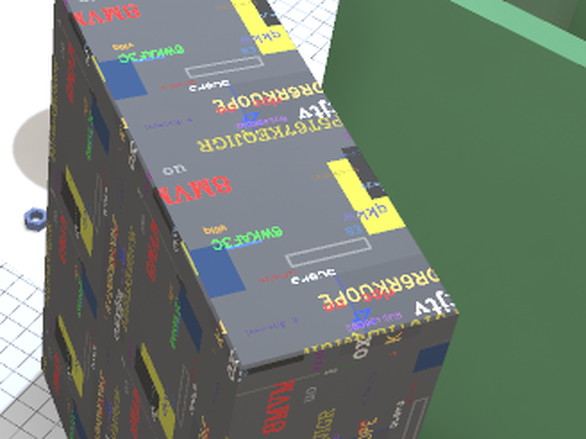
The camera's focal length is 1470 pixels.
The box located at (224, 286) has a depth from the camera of 15.7 in.
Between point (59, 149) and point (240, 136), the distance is 4.0 in.
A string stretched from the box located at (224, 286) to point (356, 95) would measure 5.7 in.
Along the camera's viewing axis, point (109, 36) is 18.1 in out.
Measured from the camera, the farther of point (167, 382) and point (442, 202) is point (442, 202).
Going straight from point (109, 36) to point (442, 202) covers 5.5 in.
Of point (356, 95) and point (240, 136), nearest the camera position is point (240, 136).
